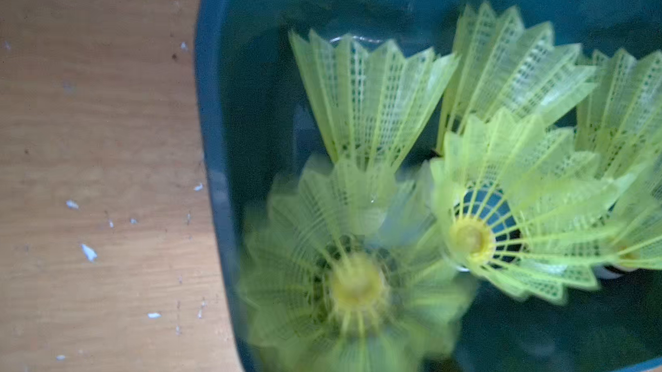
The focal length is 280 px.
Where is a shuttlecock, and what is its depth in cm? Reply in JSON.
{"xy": [505, 57], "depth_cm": 11.4}
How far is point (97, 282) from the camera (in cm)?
12.8
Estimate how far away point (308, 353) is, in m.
0.09
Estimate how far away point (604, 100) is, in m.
0.14
